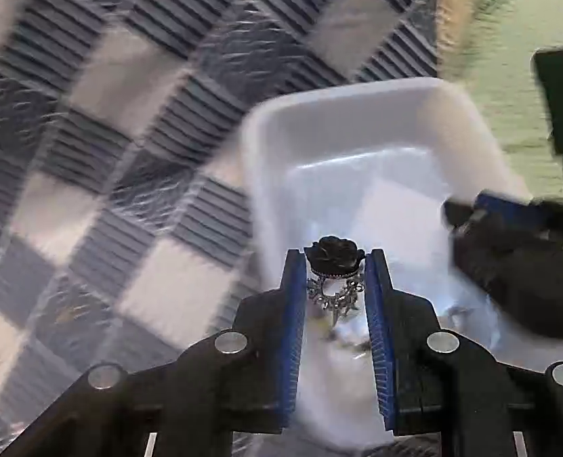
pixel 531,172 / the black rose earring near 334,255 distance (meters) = 0.308
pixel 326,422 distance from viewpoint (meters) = 0.242
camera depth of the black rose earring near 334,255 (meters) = 0.126
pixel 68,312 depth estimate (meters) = 0.327
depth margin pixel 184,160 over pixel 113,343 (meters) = 0.051
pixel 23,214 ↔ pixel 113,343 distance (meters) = 0.149
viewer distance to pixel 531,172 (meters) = 0.338
